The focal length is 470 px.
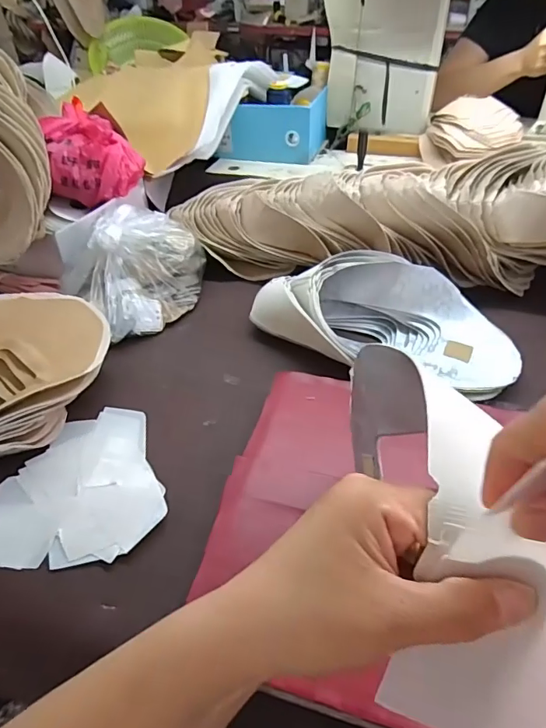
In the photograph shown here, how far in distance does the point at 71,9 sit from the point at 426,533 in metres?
1.20

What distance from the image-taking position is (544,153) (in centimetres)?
63.9

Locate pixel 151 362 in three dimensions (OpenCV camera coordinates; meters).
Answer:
(-0.152, -0.002, 0.583)

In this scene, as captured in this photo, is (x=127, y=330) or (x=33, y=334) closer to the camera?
(x=33, y=334)

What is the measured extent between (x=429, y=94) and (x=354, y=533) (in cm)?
95.8

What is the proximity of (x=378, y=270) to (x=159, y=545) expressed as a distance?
40.4 cm

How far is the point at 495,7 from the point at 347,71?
0.46 metres

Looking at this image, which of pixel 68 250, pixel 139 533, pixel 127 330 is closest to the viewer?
pixel 139 533

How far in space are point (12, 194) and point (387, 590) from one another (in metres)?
0.60

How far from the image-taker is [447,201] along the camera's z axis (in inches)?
25.24

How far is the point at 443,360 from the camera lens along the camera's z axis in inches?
21.48

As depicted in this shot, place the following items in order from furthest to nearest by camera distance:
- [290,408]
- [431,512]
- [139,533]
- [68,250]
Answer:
[68,250] > [290,408] > [139,533] > [431,512]

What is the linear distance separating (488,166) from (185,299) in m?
0.46

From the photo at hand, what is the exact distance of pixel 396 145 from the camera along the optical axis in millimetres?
896

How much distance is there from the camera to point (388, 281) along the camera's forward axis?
591 millimetres

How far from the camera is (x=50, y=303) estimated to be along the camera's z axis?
0.54 metres

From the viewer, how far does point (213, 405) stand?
1.745 ft

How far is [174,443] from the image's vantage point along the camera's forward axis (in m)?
0.49

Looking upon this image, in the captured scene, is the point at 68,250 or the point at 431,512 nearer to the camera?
the point at 431,512

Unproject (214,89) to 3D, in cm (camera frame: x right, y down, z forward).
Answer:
(-10.1, -47.3, 80.6)

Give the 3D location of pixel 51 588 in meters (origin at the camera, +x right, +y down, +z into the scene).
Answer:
(-0.182, 0.185, 0.385)

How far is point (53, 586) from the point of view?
0.39 m
